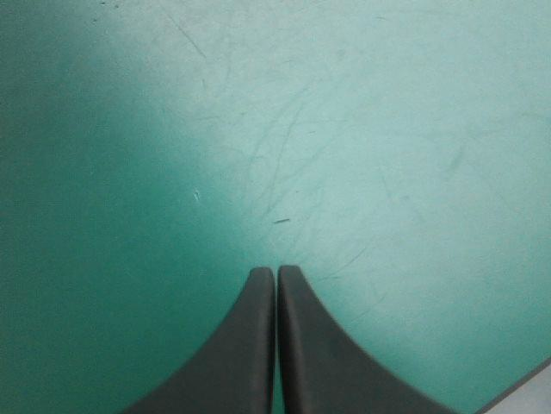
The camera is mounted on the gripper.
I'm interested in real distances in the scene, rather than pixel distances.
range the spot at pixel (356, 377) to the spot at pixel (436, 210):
18 cm
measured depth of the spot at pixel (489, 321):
21 cm
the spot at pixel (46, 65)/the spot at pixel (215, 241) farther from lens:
The spot at pixel (46, 65)
